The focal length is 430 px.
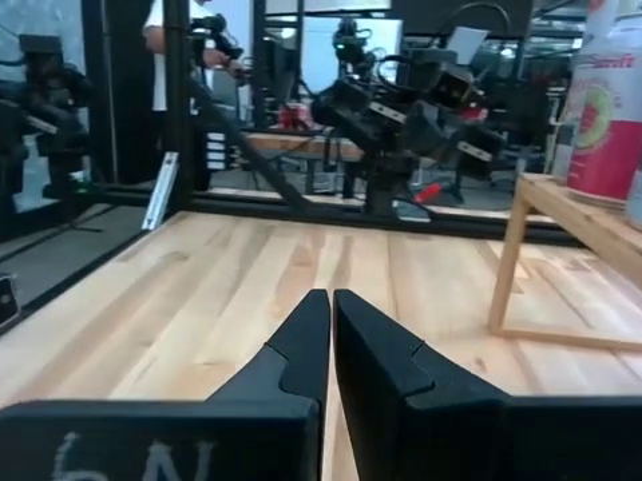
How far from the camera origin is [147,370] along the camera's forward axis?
1.102 feet

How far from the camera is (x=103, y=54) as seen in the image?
3.00 m

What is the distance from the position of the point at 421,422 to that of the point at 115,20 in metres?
3.72

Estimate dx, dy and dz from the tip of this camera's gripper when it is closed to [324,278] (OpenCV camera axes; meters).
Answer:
(-0.001, 0.026, 0.394)

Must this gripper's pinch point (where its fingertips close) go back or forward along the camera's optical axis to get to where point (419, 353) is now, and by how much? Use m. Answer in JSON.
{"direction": "back", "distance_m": 0.037}

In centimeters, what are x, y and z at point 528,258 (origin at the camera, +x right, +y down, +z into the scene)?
(29.7, 2.6, 63.9)

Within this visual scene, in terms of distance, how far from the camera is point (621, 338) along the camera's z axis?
43.2 cm

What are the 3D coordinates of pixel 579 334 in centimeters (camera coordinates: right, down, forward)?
(24.7, 9.0, 42.9)

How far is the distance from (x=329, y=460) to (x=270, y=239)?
37.1cm

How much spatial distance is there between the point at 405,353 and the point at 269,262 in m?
0.47

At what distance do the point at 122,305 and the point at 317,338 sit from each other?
394mm

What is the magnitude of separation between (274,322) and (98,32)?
3314 mm

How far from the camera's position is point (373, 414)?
0.241 feet

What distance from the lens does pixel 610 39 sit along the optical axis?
12.75 inches

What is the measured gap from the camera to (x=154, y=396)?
1.022ft

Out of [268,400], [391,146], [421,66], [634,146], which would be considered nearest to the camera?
[268,400]

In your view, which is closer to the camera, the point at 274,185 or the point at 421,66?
the point at 421,66

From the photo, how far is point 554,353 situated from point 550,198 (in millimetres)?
144

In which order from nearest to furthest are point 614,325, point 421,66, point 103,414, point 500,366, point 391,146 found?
point 103,414
point 500,366
point 614,325
point 421,66
point 391,146

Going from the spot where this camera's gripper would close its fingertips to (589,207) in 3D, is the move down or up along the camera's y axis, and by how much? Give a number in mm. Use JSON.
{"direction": "up", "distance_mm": 42}

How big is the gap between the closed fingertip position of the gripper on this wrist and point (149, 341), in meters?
0.31

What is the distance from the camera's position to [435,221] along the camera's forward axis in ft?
2.33

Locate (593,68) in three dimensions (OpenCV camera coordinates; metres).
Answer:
(0.207, -0.131, 0.339)

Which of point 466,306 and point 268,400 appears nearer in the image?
point 268,400

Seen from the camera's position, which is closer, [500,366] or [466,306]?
[500,366]

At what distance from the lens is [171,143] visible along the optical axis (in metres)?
0.75

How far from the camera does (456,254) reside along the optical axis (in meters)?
0.60
